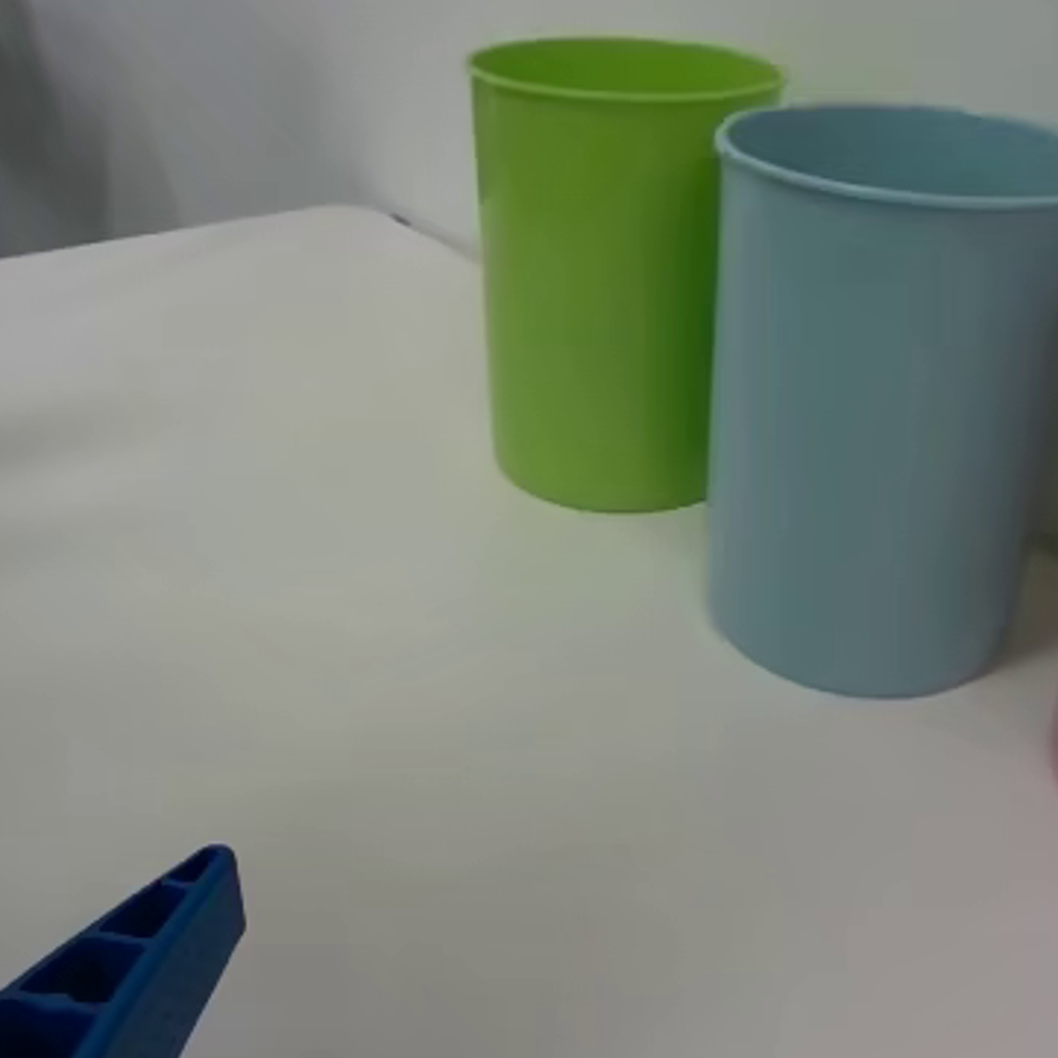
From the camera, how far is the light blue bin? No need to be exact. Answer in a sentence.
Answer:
The light blue bin has a depth from the camera of 42 cm.
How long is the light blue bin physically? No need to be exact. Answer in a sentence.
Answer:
Taking its longest dimension, the light blue bin measures about 26 cm.
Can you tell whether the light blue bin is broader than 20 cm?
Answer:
no
